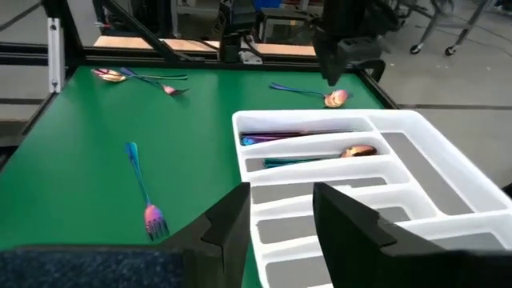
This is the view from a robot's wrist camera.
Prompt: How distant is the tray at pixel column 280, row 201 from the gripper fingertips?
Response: 26.1 centimeters

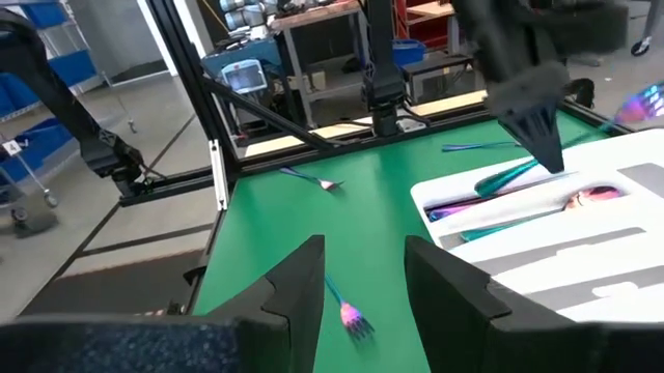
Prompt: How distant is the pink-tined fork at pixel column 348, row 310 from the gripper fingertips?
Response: 31.3 centimeters

